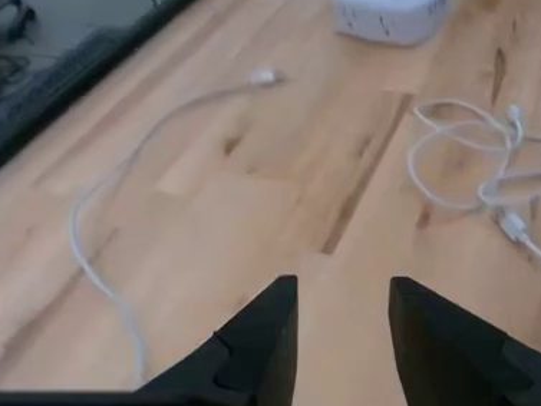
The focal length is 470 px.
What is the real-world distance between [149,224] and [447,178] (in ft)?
0.775

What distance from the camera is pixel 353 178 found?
1.206 feet

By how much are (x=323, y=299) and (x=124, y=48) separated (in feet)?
1.442

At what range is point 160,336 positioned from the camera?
30.7 centimetres

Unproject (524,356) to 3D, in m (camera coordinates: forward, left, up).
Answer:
(0.065, -0.037, -0.022)

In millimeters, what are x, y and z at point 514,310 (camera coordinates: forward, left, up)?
(264, -145, -64)

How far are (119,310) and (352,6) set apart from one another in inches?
14.70

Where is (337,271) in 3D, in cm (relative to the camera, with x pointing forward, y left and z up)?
(31.1, -4.6, -4.7)

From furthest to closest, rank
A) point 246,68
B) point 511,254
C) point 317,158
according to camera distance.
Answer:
point 246,68
point 317,158
point 511,254

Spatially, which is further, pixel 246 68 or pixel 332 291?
pixel 246 68

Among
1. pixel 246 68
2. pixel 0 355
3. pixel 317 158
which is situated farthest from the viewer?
pixel 246 68

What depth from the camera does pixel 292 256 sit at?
1.077ft

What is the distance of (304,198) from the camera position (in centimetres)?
36.4

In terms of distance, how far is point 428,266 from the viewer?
0.298m

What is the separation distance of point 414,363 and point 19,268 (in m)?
0.370

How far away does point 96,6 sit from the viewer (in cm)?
272.0

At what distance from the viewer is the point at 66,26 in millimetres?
2618

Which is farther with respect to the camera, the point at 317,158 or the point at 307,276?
the point at 317,158

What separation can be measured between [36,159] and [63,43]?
2.285 metres

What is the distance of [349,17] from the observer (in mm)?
498

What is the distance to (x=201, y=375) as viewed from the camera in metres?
0.062

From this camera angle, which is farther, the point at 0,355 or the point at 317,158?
the point at 317,158

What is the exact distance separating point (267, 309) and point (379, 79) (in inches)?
15.91
